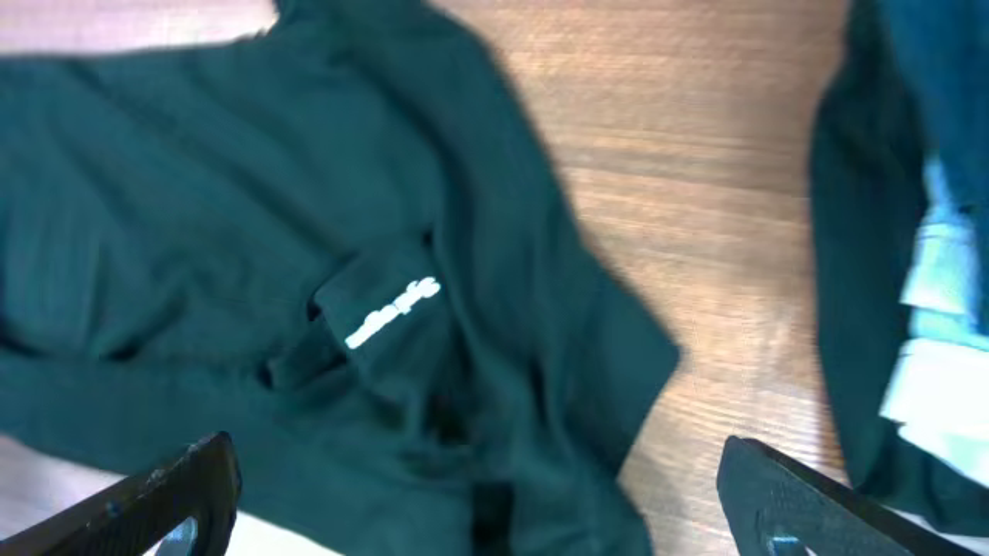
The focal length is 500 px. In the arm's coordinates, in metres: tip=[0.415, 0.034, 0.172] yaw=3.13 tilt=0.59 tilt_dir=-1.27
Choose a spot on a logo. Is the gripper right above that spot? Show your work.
Logo: at (390, 312)
Going straight down, the gripper lands at: (557, 383)
Error right in the picture: about -0.092 m
Error up in the picture: about 0.038 m
Picture right, in the arm's axes = (cos(yaw), sin(yaw)) = (cos(3.13), sin(3.13)) = (-1.000, 0.012)
Picture up, in the arm's axes = (-sin(yaw), cos(yaw)) = (-0.012, -1.000)
Move = error right * picture right + error up * picture up = -0.092 * (-1.000, 0.012) + 0.038 * (-0.012, -1.000) = (0.092, -0.039) m
New position = tip + move = (0.415, 0.034) + (0.092, -0.039) = (0.507, -0.005) m
Length of the move = sqrt(0.092^2 + (-0.039)^2) = 0.100 m
Lined up (within 0.02 m)? 0.100 >= 0.02, so no
